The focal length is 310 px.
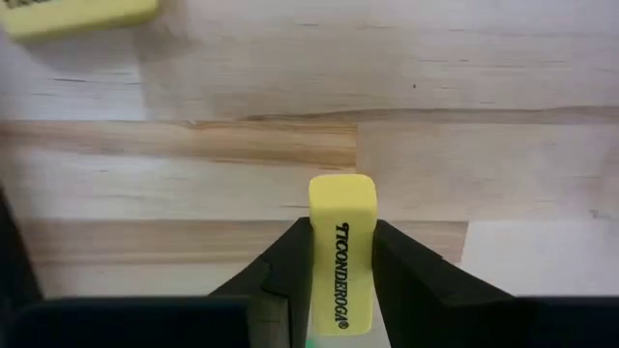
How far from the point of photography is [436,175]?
0.14 m

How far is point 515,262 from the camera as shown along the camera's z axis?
0.15 metres

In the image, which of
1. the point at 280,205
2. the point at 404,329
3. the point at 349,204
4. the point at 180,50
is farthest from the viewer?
the point at 280,205

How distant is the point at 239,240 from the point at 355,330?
0.07m

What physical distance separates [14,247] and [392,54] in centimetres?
18.3

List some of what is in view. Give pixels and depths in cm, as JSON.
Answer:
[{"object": "yellow eraser", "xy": [340, 246], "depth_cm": 10.1}]

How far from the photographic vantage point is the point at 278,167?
13.3 cm

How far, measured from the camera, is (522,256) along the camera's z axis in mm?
150

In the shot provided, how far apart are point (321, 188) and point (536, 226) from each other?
0.11 metres

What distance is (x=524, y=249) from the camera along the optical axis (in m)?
0.15

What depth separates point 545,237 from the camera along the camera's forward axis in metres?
0.15

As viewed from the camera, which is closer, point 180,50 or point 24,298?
point 180,50

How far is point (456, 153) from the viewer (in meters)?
0.13

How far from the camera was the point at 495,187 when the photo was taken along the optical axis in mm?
137

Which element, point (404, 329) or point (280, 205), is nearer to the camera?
point (404, 329)

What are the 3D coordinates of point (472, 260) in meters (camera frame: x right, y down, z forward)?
(0.078, 0.041, 0.150)

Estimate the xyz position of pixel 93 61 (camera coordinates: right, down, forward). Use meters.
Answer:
(-0.083, -0.044, 0.118)

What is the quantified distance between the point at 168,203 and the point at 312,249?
0.08 meters
